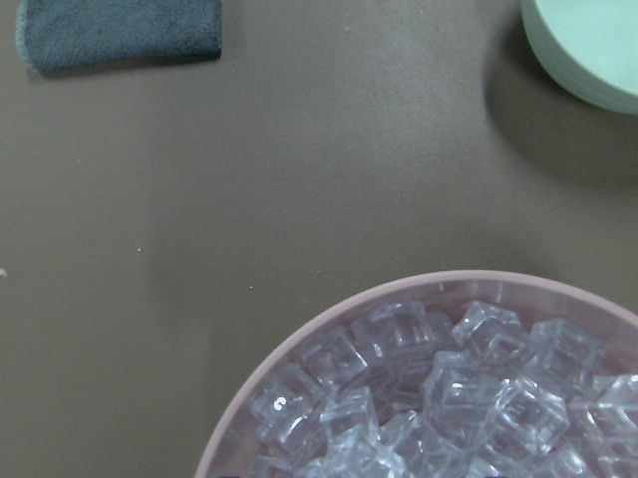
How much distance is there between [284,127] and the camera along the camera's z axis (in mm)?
275

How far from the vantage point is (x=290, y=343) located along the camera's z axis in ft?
0.52

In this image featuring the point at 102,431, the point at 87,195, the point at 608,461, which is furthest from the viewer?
the point at 87,195

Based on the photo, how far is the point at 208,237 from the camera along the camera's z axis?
0.27 meters

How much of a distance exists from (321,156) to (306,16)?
0.09 m

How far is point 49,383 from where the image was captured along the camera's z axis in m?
0.26

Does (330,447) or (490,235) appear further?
(490,235)

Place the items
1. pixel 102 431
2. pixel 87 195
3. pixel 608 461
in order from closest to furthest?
pixel 608 461 < pixel 102 431 < pixel 87 195

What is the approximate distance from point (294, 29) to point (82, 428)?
265mm

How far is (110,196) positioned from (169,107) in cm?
6.5

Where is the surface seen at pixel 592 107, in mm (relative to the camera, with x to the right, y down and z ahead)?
(157, -75, 265)

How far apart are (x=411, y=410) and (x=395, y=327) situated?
4.2 centimetres

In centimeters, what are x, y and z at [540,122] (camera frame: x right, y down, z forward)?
(12.7, -6.6, 26.6)

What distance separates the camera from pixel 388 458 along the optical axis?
18.8 centimetres

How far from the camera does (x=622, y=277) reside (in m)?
0.25

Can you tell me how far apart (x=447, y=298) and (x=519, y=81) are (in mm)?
166

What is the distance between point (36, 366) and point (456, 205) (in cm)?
25.8

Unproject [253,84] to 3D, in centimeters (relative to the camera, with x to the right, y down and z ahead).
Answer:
(-4.1, -9.4, 28.1)

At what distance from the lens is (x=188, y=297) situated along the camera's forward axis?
0.26 metres

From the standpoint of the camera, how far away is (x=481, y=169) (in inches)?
10.39

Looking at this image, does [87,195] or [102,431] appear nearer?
[102,431]

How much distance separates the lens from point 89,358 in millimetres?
263
